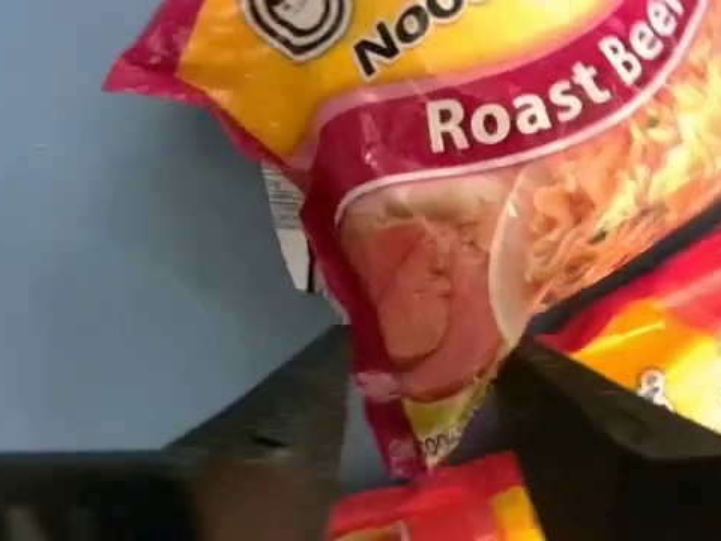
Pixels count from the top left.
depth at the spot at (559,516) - 7.8 centimeters.
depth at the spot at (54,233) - 12.8 centimeters.
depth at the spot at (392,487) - 13.5 centimeters.
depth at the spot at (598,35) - 8.8 centimeters.
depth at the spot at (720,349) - 12.1 centimeters.
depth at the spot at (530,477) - 8.7 centimeters.
